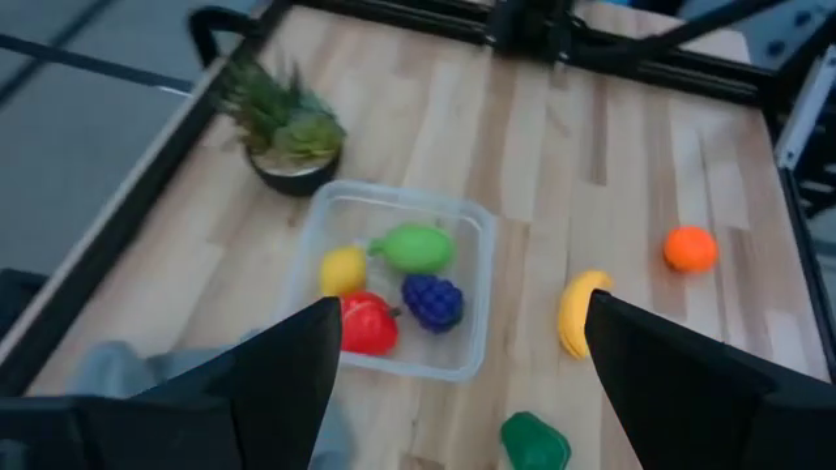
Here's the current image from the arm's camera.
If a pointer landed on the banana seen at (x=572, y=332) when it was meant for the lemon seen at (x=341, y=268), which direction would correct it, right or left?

left

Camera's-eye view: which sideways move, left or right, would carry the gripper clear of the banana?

left

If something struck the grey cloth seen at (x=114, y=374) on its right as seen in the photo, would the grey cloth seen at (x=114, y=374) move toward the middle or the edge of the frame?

the edge

